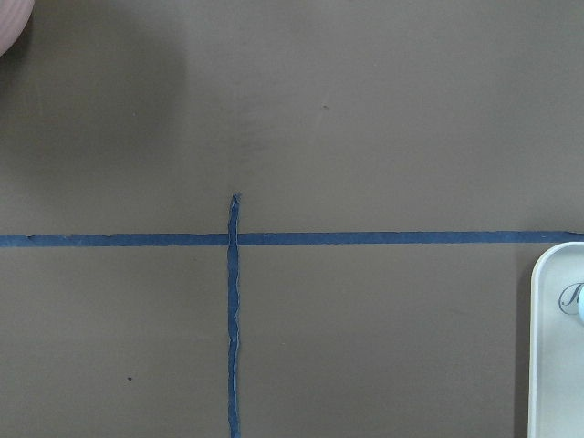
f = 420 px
<question>depth of the point at 573,419
Report lengths in metres. Digits only.</question>
<answer>0.364</answer>
<question>the depth at the point at 245,148 in metres? Digits only.</question>
<answer>0.352</answer>
<question>what is distance between the point at 245,148 and the point at 363,312
Report lengths in metres. Digits only.</question>
<answer>0.170</answer>
<question>Is distance camera to the point at 363,312 smaller than 0.3 m?</question>
<answer>Nope.</answer>
<question>For this image, determine the depth of the point at 9,294. Report lengths in metres. Digits only.</question>
<answer>0.344</answer>
<question>Need depth of the point at 300,399 from the camera. Report lengths in metres. Digits only.</question>
<answer>0.356</answer>
